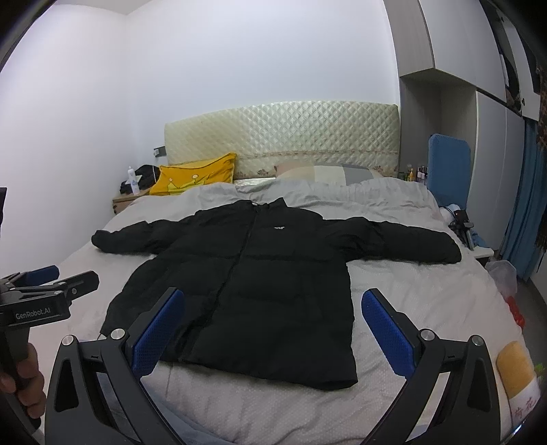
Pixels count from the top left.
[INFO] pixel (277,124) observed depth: 51.2 in.
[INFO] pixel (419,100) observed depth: 40.4 in.
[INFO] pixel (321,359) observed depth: 10.6 in.
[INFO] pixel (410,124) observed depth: 44.6 in.
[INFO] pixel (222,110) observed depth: 53.1 in.
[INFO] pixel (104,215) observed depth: 51.5 in.
